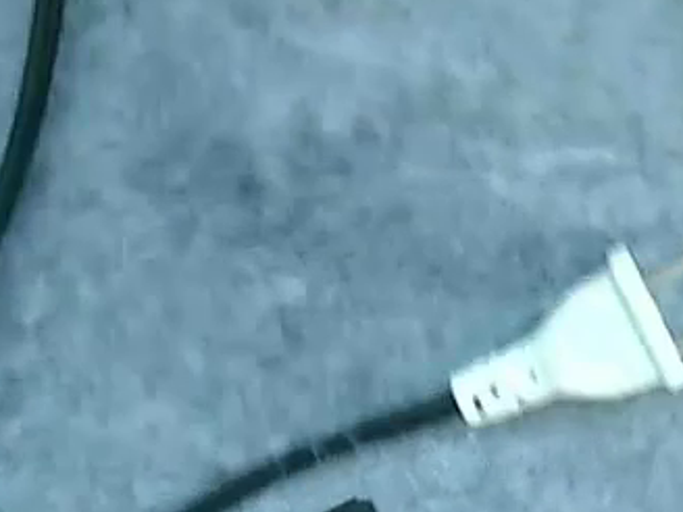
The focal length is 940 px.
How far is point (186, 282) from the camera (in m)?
0.173
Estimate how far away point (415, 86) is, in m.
0.161
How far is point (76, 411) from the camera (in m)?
0.182
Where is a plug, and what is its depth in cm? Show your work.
Position in the image: (604, 346)
Edge pixels: (592, 276), (614, 401)
Apparent span = √((614 - 592)² + (401 - 276)²) = 127 px
True span ≈ 2.2 cm
Distance = focal length × true span / apparent span = 940 × 2.2 / 127 = 16.3 cm
